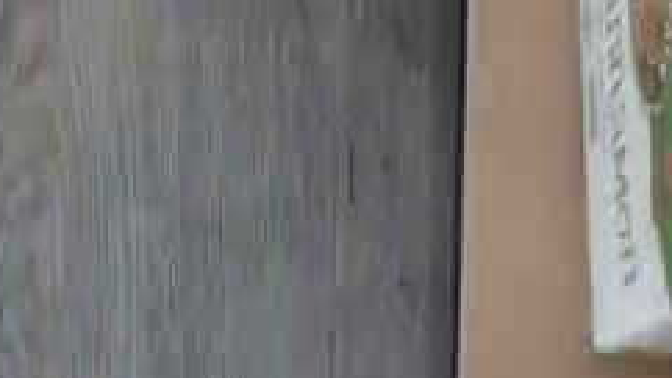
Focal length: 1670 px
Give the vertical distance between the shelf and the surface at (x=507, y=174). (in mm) approximately 0 millimeters
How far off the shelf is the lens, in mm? approximately 380 millimeters
